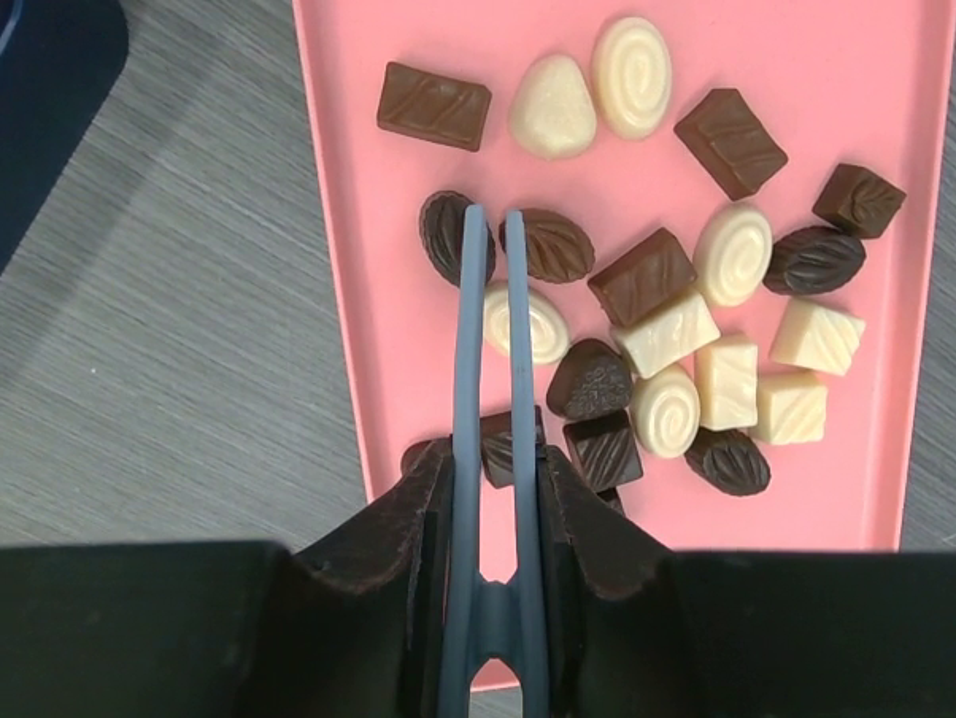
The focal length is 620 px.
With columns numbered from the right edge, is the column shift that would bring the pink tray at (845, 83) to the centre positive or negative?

Positive.

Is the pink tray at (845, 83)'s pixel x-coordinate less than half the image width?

No.

